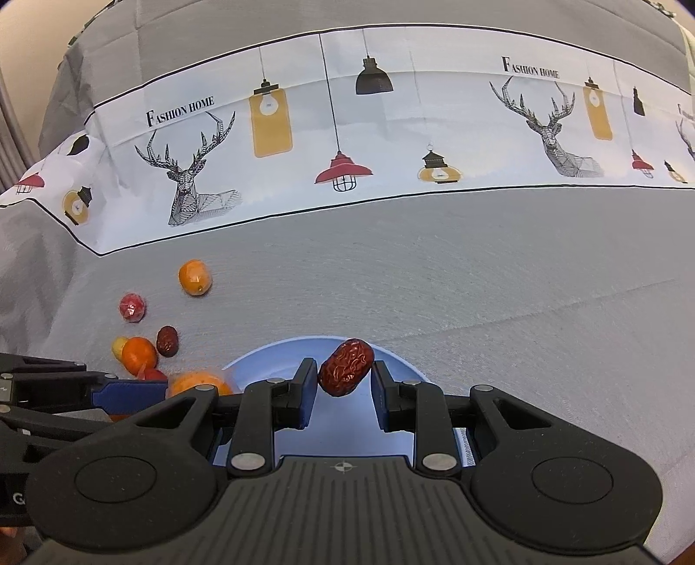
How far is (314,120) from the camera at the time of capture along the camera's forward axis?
1.453ft

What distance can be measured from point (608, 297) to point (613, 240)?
0.369 ft

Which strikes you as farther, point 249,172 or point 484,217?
point 249,172

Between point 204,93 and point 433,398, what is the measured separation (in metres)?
0.550

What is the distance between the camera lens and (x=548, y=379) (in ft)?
0.702

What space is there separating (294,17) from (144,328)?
496mm

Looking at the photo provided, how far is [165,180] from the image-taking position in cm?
46.7

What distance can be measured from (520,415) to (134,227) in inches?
21.98

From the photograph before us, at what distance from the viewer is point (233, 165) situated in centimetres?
45.6

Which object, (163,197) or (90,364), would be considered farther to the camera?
(163,197)

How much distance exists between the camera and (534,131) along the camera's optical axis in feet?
1.420

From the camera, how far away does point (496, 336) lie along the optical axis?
25.0cm

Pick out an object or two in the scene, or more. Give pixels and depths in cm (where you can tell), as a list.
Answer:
- white band [391,130]
- wrinkled red date [346,367]: 14.5 cm

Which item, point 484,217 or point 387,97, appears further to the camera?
point 387,97

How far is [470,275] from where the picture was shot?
0.984 ft

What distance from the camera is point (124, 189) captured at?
474 millimetres

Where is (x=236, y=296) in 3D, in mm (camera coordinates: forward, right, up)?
(321, -112, -6)

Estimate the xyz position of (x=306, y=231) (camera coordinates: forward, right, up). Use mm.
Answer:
(378, -47, 70)
